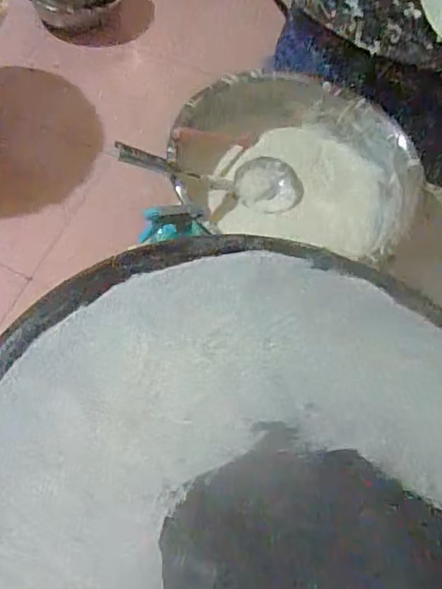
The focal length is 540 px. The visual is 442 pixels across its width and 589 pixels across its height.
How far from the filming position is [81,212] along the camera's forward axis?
139.6cm

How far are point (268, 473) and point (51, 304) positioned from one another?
0.229m

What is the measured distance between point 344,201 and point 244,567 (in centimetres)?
57.6

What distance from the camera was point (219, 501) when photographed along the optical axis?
435mm

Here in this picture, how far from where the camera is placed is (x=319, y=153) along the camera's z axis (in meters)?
0.851

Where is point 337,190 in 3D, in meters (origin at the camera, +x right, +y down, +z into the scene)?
(0.174, -0.165, 0.857)

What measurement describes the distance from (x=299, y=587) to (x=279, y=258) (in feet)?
0.870

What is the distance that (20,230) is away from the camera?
1.357 m

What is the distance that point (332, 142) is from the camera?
2.786ft

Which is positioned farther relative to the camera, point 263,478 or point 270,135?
point 270,135

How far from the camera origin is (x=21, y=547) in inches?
15.70

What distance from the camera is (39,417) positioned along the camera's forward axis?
0.441 metres

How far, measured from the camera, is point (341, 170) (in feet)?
2.802

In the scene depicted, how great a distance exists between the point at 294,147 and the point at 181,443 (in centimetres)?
54.9

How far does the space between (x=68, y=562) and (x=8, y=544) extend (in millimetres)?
46

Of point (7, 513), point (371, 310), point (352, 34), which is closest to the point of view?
point (7, 513)

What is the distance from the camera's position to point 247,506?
43.8 cm

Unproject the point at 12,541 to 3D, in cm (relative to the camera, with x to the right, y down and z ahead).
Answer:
(-15.3, 17.9, 40.0)

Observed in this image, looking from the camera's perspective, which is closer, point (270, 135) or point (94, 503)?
point (94, 503)

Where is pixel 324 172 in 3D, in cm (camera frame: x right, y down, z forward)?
(15.6, -19.3, 85.8)

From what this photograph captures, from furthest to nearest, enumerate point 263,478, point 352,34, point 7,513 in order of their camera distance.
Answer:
point 352,34
point 263,478
point 7,513

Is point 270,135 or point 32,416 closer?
point 32,416

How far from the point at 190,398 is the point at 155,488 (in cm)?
7.6
